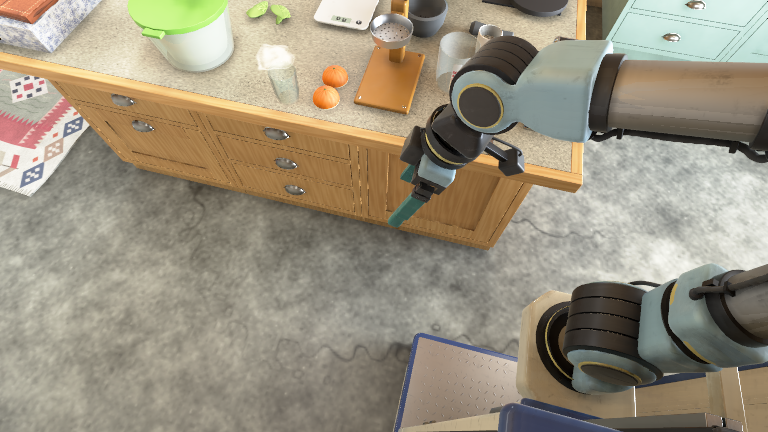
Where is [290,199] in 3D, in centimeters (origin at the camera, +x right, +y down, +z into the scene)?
(-43.2, -7.6, 186.2)

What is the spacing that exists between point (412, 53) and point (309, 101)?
13.03 inches

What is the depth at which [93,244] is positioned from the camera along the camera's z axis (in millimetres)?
1852

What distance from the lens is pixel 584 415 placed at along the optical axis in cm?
53.1

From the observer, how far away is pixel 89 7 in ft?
4.027

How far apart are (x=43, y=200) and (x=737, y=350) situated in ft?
8.344

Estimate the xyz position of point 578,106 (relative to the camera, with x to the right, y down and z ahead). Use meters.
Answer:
(0.150, -0.084, 0.311)

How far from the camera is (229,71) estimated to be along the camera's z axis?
1.128 m

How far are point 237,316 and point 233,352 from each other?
0.482 feet

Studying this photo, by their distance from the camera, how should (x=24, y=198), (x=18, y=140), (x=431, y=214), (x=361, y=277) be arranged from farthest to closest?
(x=18, y=140) → (x=24, y=198) → (x=361, y=277) → (x=431, y=214)

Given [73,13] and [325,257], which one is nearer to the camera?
[73,13]

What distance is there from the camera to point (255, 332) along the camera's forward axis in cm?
168.1

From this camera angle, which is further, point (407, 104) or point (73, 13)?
point (73, 13)

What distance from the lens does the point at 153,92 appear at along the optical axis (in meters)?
1.085

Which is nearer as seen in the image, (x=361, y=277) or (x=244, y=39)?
(x=244, y=39)

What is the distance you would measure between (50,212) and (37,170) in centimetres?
27.6

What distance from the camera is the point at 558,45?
335mm

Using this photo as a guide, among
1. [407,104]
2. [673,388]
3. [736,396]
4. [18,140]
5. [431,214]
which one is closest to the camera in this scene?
[736,396]

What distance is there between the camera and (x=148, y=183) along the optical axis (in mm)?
2014

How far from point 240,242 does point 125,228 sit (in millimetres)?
552

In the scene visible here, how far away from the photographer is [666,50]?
7.737 feet

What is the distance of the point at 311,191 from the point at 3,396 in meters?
1.411

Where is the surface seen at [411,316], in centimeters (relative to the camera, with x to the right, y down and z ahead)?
(11.8, 43.0, 172.6)
